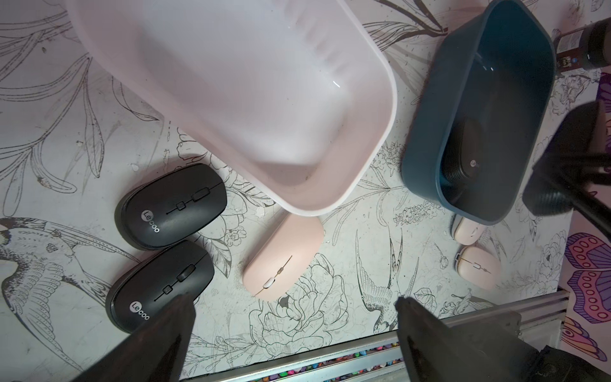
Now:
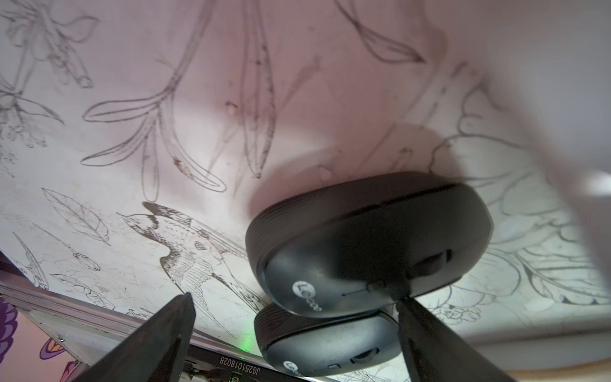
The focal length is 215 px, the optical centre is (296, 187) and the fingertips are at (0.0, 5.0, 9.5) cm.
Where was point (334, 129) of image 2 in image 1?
[133, 147]
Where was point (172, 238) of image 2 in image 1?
[23, 249]
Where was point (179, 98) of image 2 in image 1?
[46, 142]
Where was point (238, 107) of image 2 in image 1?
[83, 143]
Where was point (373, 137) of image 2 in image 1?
[151, 147]
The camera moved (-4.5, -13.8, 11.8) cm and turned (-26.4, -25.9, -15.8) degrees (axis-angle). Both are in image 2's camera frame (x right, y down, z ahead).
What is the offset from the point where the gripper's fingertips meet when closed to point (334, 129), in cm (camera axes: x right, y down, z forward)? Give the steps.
Match in image 1: (133, 147)
Lens distortion: small
With the camera's turn undone = (133, 147) rotated by (26.4, 25.9, 15.8) degrees = (263, 13)
Shift in y = 13 - 129 = -116 px
Pixels from centre = 13 - 187 = -174 px
Depth = (focal length · move down - pixels from centre · move ahead) / shift = (215 · (-13.8) - (-174) · 11.8) / (-116) = (-2967 - (-2053.2)) / (-116) = -913.8 / (-116) = 7.9 cm
Right of the camera = (x - centre x) · depth / focal length = (334 - 296) · 7.9 / 215 = 1.4 cm
Down from the camera = (y - centre y) · depth / focal length = (129 - 187) · 7.9 / 215 = -2.1 cm
Offset = (right, down, depth) - fingertips = (1.4, -2.1, 7.9) - (0.0, 5.0, 9.5) = (1.4, -7.1, -1.6) cm
Would the fingertips close on that exact spot? no
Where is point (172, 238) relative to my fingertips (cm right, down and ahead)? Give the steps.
Match in image 1: (23, 249)
Lens distortion: small
With the camera's turn undone = (23, 249) rotated by (26.4, 25.9, 15.8) degrees = (193, 100)
Shift in y = 100 - 238 = -138 px
Pixels from centre = 100 - 187 = -87 px
Depth = (focal length · move down - pixels from centre · move ahead) / shift = (215 · (-13.8) - (-87) · 11.8) / (-138) = (-2967 - (-1026.6)) / (-138) = -1940.4 / (-138) = 14.1 cm
Right of the camera = (x - centre x) · depth / focal length = (172 - 296) · 14.1 / 215 = -8.1 cm
Down from the camera = (y - centre y) · depth / focal length = (238 - 187) · 14.1 / 215 = 3.3 cm
Offset = (right, down, depth) - fingertips = (-8.1, 3.3, 14.1) - (0.0, 5.0, 9.5) = (-8.1, -1.7, 4.6) cm
Would the fingertips close on that exact spot? no
